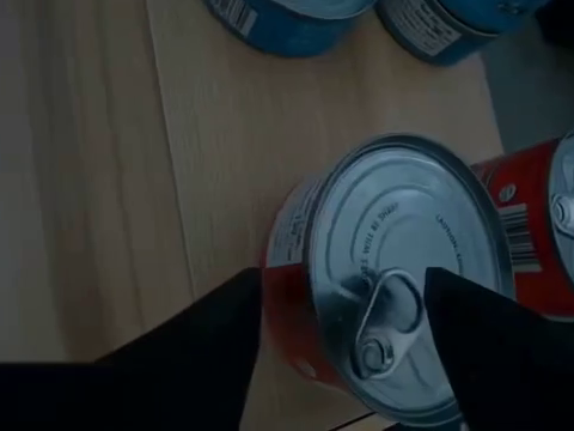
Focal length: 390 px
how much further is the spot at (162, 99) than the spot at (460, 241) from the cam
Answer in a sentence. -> It's 0.032 m deeper.
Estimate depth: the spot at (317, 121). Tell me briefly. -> Close to 0.189 m.
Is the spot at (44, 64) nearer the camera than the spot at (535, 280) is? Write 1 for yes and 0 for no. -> 0
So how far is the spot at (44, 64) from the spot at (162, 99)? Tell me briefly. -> 0.180 m
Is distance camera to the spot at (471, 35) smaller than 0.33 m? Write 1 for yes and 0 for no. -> 1
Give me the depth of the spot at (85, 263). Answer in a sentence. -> The depth is 0.272 m.
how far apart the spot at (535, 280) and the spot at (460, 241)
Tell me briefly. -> Looks like 0.053 m.
